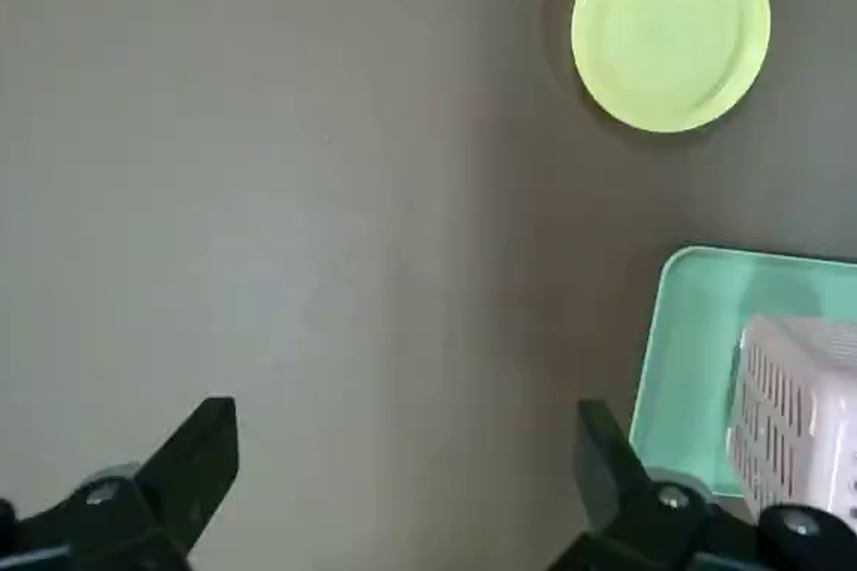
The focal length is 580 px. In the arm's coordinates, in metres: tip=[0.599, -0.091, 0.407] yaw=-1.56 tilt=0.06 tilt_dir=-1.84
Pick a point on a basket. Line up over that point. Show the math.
Basket: pixel (820, 437)
Going straight down, the gripper lands at: (413, 213)
Error right in the picture ≈ 0.237 m
Error up in the picture ≈ -0.102 m
Picture right, in the arm's axes = (cos(yaw), sin(yaw)) = (cos(-1.56), sin(-1.56)) = (0.011, -1.000)
Picture up, in the arm's axes = (-sin(yaw), cos(yaw)) = (1.000, 0.011)
Move = error right × picture right + error up × picture up = 0.237 × (0.011, -1.000) + (-0.102) × (1.000, 0.011) = (-0.099, -0.238) m
Target = tip + move = (0.599, -0.091) + (-0.099, -0.238) = (0.500, -0.329) m
Distance to move = √((-0.099)² + (-0.238)²) = 0.258 m
Lined up before the move (within 0.02 m)? 0.258 ≥ 0.02, so no
